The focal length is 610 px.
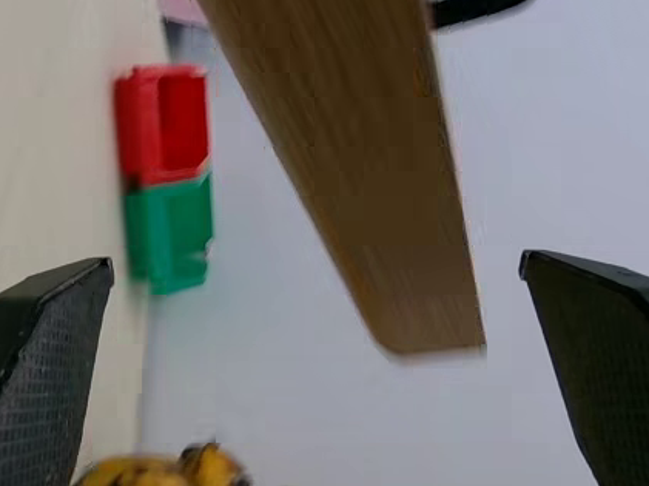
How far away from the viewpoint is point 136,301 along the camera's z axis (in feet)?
1.910

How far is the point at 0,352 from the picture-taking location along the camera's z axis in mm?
63

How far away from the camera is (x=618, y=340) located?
3.26 inches

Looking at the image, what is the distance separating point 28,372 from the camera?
0.217ft

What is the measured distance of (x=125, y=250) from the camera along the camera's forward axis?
1.789 ft

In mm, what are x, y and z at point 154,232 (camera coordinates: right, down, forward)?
(-161, -10, 565)

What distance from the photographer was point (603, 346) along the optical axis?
0.086 metres

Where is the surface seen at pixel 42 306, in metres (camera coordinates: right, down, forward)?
(-0.034, 0.008, 0.071)

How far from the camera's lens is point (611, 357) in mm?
85

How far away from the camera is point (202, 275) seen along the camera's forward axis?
0.659m

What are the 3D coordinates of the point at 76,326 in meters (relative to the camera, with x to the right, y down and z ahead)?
(-0.035, 0.012, 0.084)

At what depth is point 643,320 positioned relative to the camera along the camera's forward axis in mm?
78
